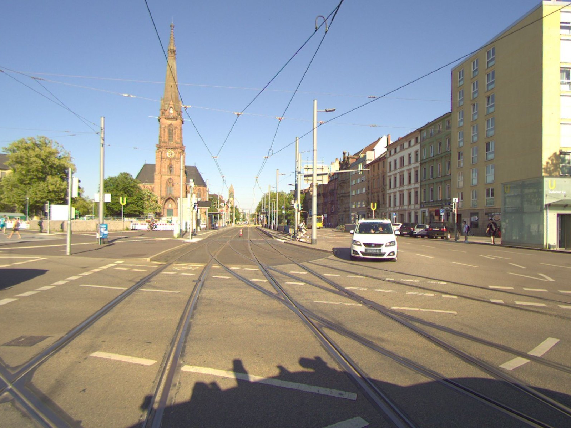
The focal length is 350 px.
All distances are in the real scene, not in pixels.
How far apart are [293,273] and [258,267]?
1714 millimetres

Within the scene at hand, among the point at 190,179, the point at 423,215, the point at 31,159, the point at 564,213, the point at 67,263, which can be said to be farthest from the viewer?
the point at 31,159

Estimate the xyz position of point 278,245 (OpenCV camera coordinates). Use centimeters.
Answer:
(-42, 187, 2152)

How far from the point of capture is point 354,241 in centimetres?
1437

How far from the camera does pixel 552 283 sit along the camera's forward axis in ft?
28.8

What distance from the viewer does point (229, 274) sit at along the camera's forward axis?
386 inches

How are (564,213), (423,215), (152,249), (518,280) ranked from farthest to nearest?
(423,215) > (564,213) > (152,249) > (518,280)

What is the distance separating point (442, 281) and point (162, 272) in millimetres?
7702

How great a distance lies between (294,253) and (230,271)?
20.4ft

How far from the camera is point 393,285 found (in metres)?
8.42

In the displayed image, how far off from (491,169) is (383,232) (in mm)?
35106

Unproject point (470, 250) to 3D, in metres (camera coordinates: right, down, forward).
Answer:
(8.96, 1.70, 17.40)

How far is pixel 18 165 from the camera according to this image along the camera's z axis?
76780 mm

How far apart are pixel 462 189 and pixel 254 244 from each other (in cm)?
3624

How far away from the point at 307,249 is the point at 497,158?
33609 millimetres

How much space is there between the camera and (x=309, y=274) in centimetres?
1019

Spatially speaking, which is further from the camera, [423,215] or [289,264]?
[423,215]

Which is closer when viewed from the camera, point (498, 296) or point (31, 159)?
point (498, 296)

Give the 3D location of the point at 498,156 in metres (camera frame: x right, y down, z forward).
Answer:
(24.46, -6.42, 41.61)

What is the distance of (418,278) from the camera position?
9.43 m

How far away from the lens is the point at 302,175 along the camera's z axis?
1188 inches

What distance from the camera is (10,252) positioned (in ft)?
22.9
